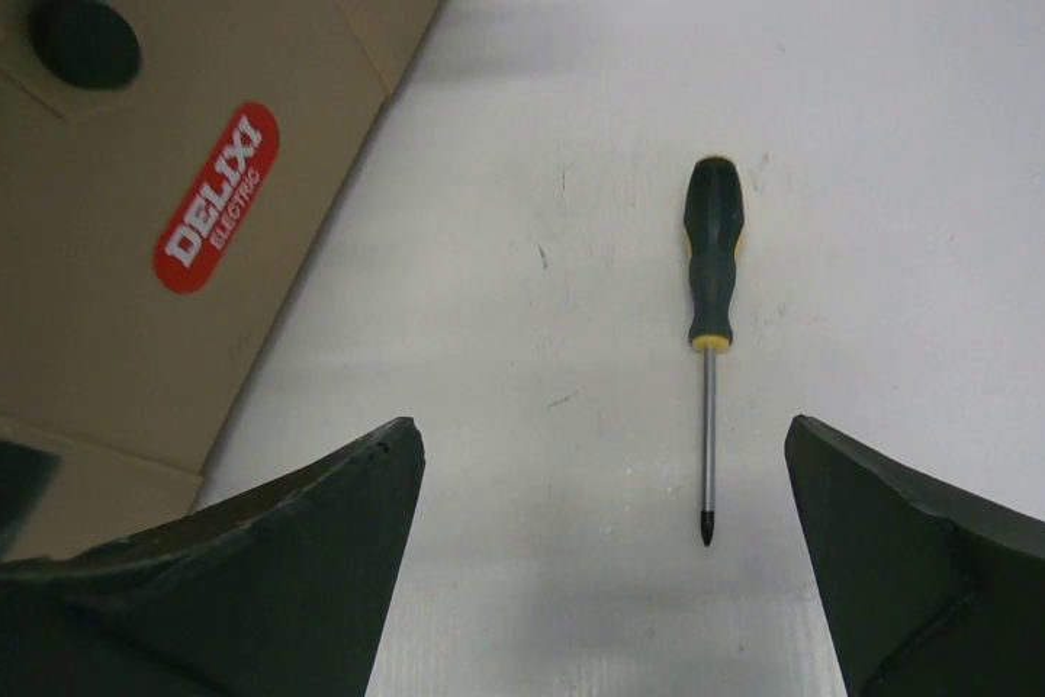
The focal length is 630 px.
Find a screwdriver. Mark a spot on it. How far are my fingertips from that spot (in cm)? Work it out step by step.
Where the fingertips would meet: pixel (606, 429), depth ≈ 14.9 cm
Screwdriver: pixel (716, 196), depth ≈ 25.3 cm
Forward = object depth - fingertip depth = 25.3 - 14.9 = 10.4 cm
Right of the fingertips ≈ 4.3 cm
Down from the fingertips ≈ -8.1 cm
Total distance = √(forward² + right² + down²) = √(10.4² + 4.3² + (-8.1)²) = 13.9 cm
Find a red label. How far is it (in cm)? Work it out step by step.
Position in the image: (198, 235)
Edges: (167, 287), (271, 114)
Span in pixels = √((271 - 167)² + (287 - 114)²) = 202 px
Physical span ≈ 7.7 cm
Depth = focal length · physical span / span in pixels = 630 · 7.7 / 202 = 24.0 cm
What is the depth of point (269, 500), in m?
0.093
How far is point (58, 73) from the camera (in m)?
0.163
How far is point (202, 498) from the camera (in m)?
0.254
